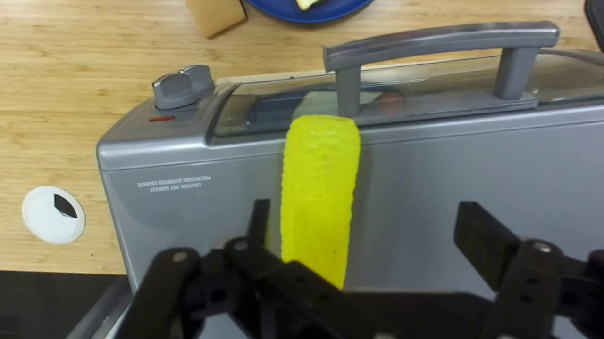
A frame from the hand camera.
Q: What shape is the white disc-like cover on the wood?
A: Round, with a dark slot
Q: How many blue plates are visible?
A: There is one blue plate, partly in view.
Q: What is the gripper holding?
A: The gripper's jaws are open and it isn't gripping anything.
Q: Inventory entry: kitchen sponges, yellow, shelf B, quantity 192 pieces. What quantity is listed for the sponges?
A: The listed quantity is 192 pieces.
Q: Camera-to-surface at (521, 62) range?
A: 20.6 cm
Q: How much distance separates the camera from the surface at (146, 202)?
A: 23.7 cm
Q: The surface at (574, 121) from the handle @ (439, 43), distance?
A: 10.3 cm
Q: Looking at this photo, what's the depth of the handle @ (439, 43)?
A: 19.2 cm
